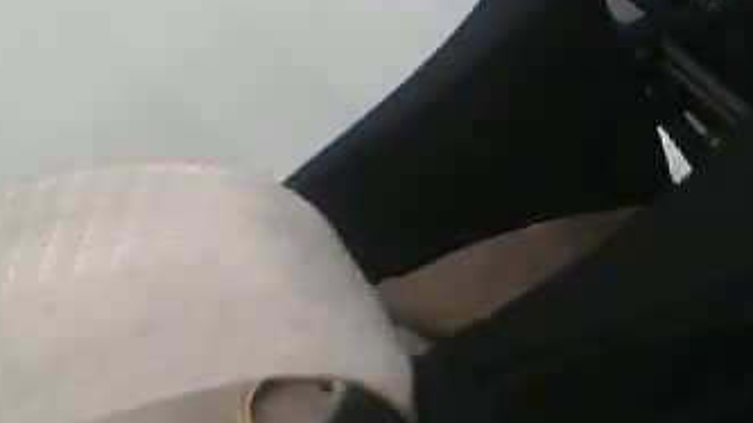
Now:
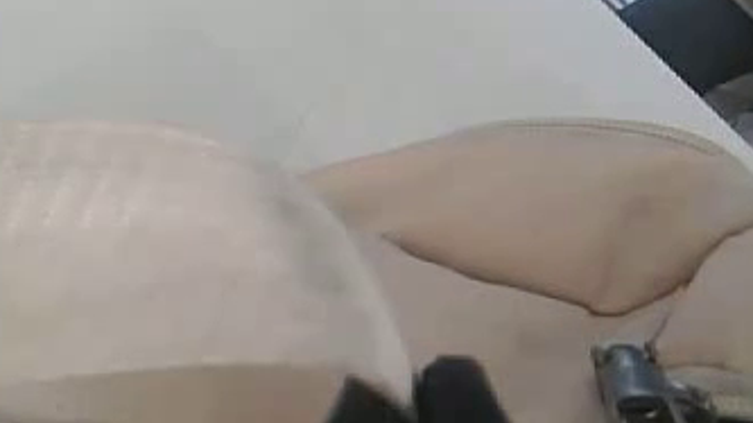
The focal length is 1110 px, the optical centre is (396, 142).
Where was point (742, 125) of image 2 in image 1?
hidden
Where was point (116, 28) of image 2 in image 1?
[91, 96]
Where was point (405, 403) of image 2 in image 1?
on the gripper
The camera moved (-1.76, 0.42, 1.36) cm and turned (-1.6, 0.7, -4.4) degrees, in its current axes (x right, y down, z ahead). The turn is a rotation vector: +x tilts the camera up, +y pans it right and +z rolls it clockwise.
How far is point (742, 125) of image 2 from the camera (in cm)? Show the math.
Same point in image 1: hidden, so can't triangulate
Estimated depth ≈ 110.6 cm
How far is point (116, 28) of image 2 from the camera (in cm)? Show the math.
Same point in image 1: (91, 96)
Lens distortion: small
Corrected for the turn = (91, 96) rotated by (1.6, -0.7, 4.4) degrees = (81, 41)
Shift in x = 81 - 116 = -35 px
Pixels from centre = 81 - 396 = -315 px
Depth = (focal length × move right - pixels from centre × move ahead) / shift = (1110 × (-1.76) - (-315) × 1.36) / (-35) = (-1953.6 - (-428.4)) / (-35) = -1525.2 / (-35) = 43.6 cm
